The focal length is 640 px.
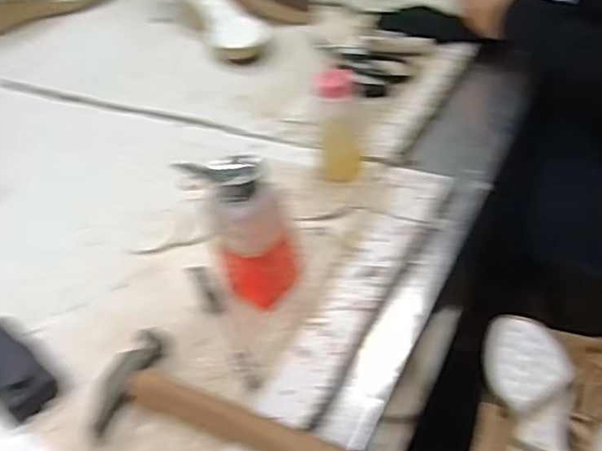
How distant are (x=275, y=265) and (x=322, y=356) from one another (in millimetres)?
85

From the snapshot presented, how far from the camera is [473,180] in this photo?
26.80 inches

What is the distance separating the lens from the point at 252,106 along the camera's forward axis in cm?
81.9

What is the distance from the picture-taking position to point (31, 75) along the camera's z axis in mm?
989

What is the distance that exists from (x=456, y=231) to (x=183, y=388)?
30.3cm

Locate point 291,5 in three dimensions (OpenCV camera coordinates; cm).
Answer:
(-1.4, -34.5, 100.0)

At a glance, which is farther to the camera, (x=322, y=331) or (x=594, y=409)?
(x=594, y=409)

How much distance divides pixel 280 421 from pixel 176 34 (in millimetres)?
707

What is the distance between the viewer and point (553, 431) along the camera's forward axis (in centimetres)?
62.2

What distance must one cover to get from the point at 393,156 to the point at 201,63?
362 millimetres

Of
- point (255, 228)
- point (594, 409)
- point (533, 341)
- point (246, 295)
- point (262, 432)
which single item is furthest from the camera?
point (533, 341)

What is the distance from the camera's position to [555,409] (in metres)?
0.646

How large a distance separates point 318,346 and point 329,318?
0.030 meters

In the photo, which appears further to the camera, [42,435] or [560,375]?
[560,375]

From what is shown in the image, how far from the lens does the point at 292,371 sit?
1.656 feet

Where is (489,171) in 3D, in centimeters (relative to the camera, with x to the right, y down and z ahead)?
(20.5, -5.8, 68.8)

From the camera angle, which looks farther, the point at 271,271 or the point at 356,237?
the point at 356,237

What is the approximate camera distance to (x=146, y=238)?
64.0cm

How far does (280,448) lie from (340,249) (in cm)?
20.5

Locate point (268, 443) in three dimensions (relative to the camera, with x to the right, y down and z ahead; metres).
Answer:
(-0.023, 0.155, 0.456)

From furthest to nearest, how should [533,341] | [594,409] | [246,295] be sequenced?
[533,341], [594,409], [246,295]

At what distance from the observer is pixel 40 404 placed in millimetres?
513

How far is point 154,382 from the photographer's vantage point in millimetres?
491
